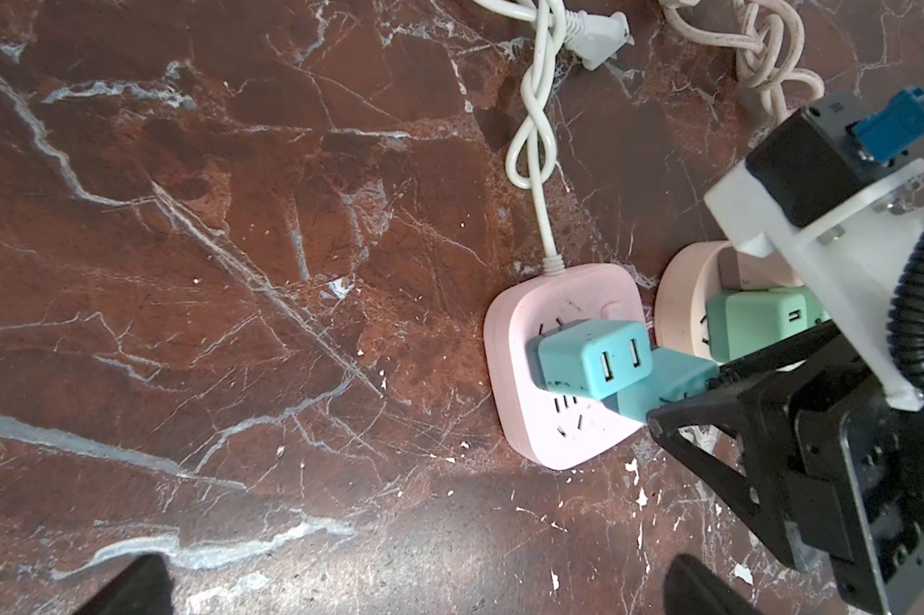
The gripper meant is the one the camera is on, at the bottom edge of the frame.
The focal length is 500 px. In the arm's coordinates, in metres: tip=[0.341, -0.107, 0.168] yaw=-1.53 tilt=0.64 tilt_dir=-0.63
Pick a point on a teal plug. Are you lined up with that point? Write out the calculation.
Teal plug: pixel (594, 358)
Going straight down, the gripper lands at: (275, 425)
Offset right in the picture ≈ 0.135 m
Offset up in the picture ≈ 0.030 m
Picture right, in the arm's axes = (cos(yaw), sin(yaw)) = (cos(-1.53), sin(-1.53)) = (0.041, -0.999)
Picture up, in the arm's axes = (-sin(yaw), cos(yaw)) = (0.999, 0.041)
Move = offset right · picture right + offset up · picture up = 0.135 · (0.041, -0.999) + 0.030 · (0.999, 0.041) = (0.036, -0.134) m
New position = tip + move = (0.341, -0.107) + (0.036, -0.134) = (0.377, -0.241) m
Distance to move = √(0.036² + (-0.134)²) = 0.139 m
Lined up (within 0.02 m)? 0.139 ≥ 0.02, so no
